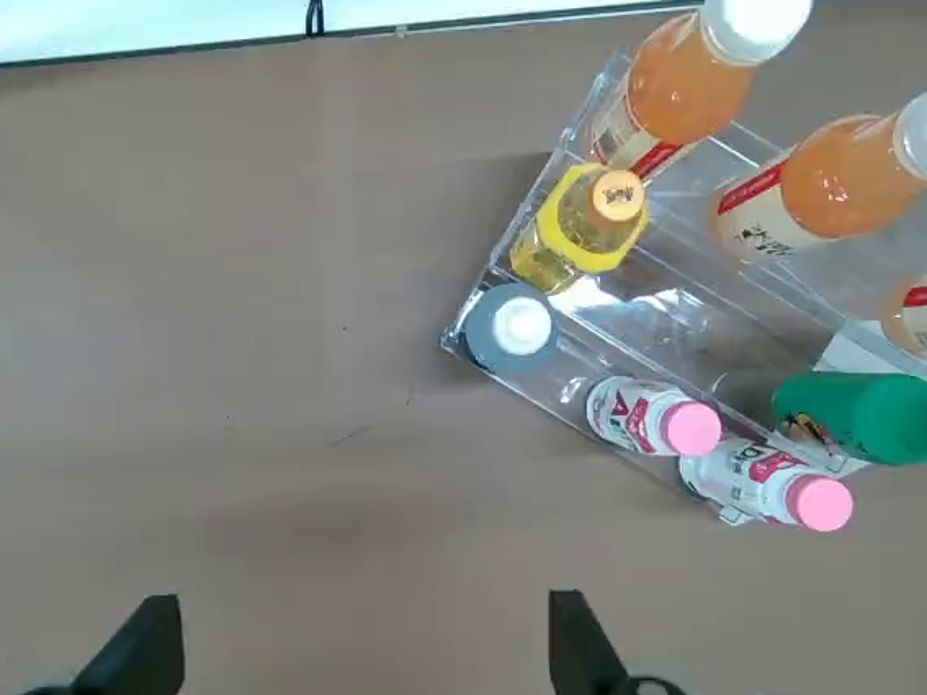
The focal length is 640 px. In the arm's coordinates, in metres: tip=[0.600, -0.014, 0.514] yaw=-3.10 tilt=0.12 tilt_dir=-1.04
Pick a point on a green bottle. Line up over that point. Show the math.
Green bottle: pixel (870, 414)
Where the gripper would land: (427, 423)
Offset right in the image ≈ 0.311 m
Offset up in the image ≈ 0.023 m
Image right, in the arm's axes = (cos(yaw), sin(yaw)) = (cos(-3.10), sin(-3.10)) = (-0.999, -0.042)
Image up, in the arm's axes = (-sin(yaw), cos(yaw)) = (0.042, -0.999)
Move = offset right · image right + offset up · image up = 0.311 · (-0.999, -0.042) + 0.023 · (0.042, -0.999) = (-0.310, -0.036) m
New position = tip + move = (0.600, -0.014) + (-0.310, -0.036) = (0.290, -0.050) m
Distance to move = √((-0.310)² + (-0.036)²) = 0.312 m
Already lined up (within 0.02 m)? 0.312 ≥ 0.02, so no
